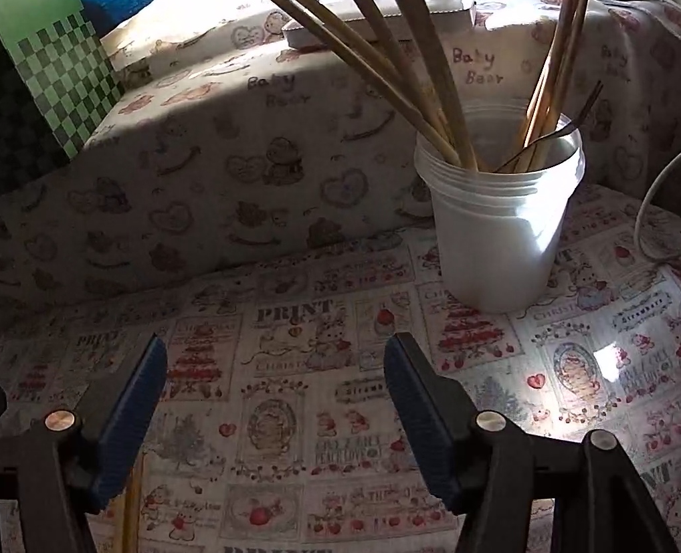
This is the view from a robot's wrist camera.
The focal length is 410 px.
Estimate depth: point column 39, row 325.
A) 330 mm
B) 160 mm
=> A
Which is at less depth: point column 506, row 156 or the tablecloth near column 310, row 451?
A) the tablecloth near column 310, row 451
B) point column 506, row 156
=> A
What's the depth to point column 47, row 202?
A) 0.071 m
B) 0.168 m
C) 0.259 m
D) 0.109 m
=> C
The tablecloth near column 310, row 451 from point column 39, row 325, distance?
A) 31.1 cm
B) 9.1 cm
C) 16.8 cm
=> A
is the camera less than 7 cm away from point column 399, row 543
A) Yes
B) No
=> B
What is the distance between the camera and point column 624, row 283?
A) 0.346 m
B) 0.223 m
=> B
